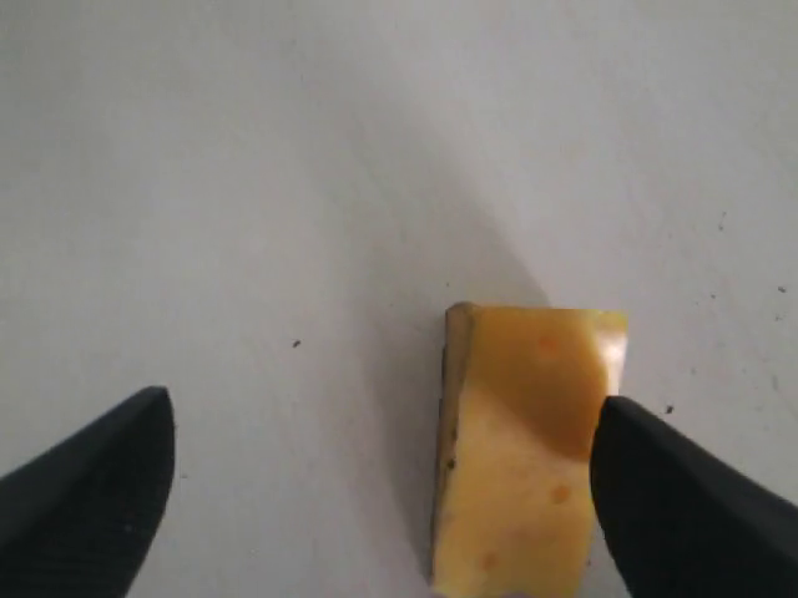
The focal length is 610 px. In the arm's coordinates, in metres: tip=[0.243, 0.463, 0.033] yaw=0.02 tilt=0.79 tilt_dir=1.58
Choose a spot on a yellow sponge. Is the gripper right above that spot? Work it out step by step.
Yellow sponge: at (531, 449)
Spot straight below the gripper: (390, 461)
Gap right in the image ≈ 0.028 m
Gap up in the image ≈ -0.002 m
Image right, in the arm's axes = (cos(yaw), sin(yaw)) = (cos(0.02), sin(0.02)) = (1.000, 0.020)
Image up, in the arm's axes = (-sin(yaw), cos(yaw)) = (-0.020, 1.000)
Move = gap right * image right + gap up * image up = 0.028 * (1.000, 0.020) + (-0.002) * (-0.020, 1.000) = (0.028, -0.001) m
New position = tip + move = (0.243, 0.463) + (0.028, -0.001) = (0.271, 0.462) m
Distance to move = sqrt(0.028^2 + (-0.001)^2) = 0.028 m
Lined up (within 0.02 m)? 0.028 >= 0.02, so no
